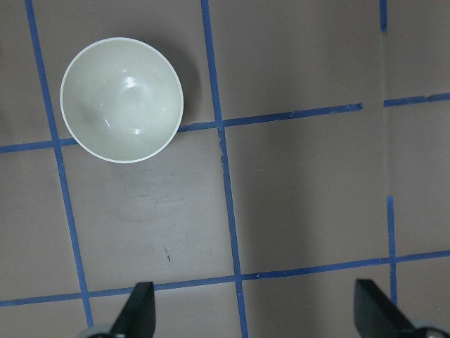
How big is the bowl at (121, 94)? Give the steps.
Physical size ≈ 15.9 cm
Edge pixels: (121, 37), (121, 162)
Size in the image = 162 - 37 = 125 px
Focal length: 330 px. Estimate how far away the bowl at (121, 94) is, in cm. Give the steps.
Depth = focal length · physical size / size in the image = 330 · 15.9 / 125 = 42.0 cm
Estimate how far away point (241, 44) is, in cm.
45.5
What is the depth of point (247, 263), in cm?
50.2
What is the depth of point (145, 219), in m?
0.49
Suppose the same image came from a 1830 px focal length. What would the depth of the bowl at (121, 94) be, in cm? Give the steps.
Depth = focal length · physical size / size in the image = 1830 · 15.9 / 125 = 232.8 cm
